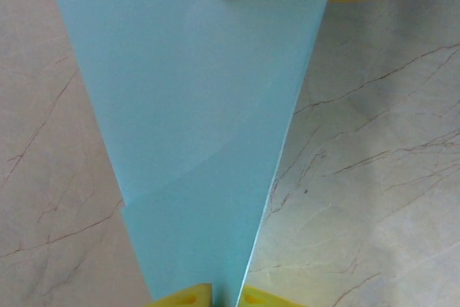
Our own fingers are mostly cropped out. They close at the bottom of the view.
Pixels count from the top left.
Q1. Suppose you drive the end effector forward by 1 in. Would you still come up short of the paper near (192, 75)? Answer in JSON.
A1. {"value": true}

